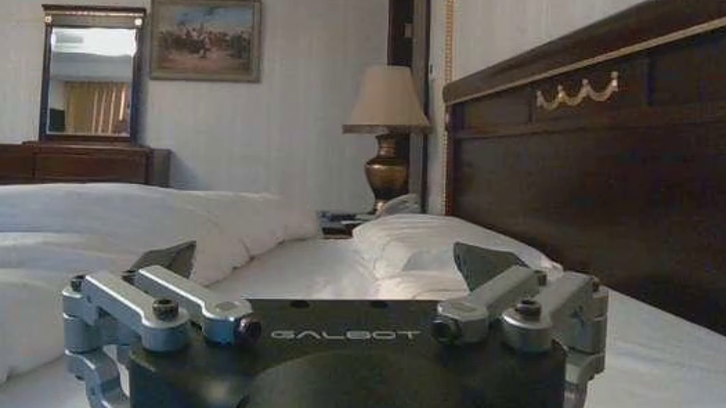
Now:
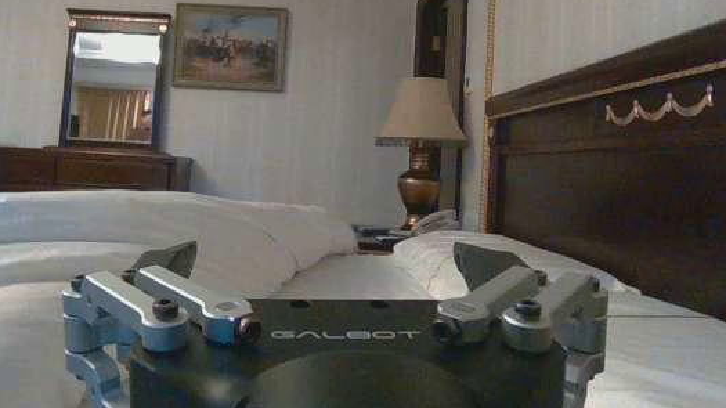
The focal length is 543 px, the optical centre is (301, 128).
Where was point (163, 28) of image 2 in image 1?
[139, 21]
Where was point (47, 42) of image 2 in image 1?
[24, 38]
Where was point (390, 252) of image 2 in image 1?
[350, 236]
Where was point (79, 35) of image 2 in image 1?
[55, 30]
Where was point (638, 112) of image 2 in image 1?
[562, 97]
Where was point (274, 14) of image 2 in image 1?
[248, 5]
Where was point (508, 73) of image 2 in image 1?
[464, 60]
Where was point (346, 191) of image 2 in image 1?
[323, 178]
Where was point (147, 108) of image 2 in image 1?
[129, 101]
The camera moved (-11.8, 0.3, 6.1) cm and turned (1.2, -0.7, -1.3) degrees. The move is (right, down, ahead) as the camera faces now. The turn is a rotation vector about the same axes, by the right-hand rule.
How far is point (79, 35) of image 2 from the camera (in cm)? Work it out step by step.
Same point in image 1: (55, 30)
Lens distortion: small
Without the rotation = (55, 30) rotated by (-1.2, 0.7, 1.3) degrees = (66, 37)
Parallax in x = 66 - 79 = -13 px
Pixels from centre = 66 - 301 = -235 px
Depth = (focal length × move right - pixels from centre × move ahead) / parallax = (543 × (-11.8) - (-235) × 6.1) / (-13) = (-6407.4 - (-1433.5)) / (-13) = -4973.9 / (-13) = 382.6 cm
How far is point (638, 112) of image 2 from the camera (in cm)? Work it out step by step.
Same point in image 1: (562, 97)
Lens distortion: small
Without the rotation = (562, 97) rotated by (-1.2, 0.7, 1.3) degrees = (570, 114)
Parallax in x = 570 - 638 = -68 px
Pixels from centre = 570 - 301 = 269 px
Depth = (focal length × move right - pixels from centre × move ahead) / parallax = (543 × (-11.8) - 269 × 6.1) / (-68) = (-6407.4 - 1640.9) / (-68) = -8048.3 / (-68) = 118.4 cm
